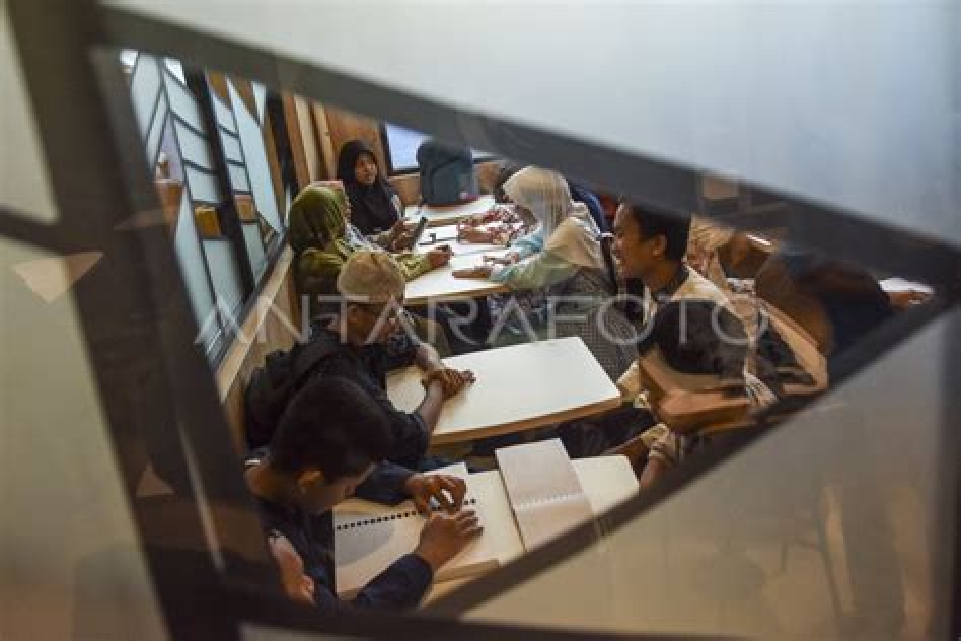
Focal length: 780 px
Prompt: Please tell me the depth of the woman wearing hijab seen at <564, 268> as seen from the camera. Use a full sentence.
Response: The range from the camera to the woman wearing hijab seen at <564, 268> is 258 cm.

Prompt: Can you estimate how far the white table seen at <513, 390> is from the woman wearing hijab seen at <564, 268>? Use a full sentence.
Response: From the woman wearing hijab seen at <564, 268> to the white table seen at <513, 390> it is 45 cm.

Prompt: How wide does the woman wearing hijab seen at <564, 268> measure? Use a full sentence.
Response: The woman wearing hijab seen at <564, 268> is approximately 47 cm in width.

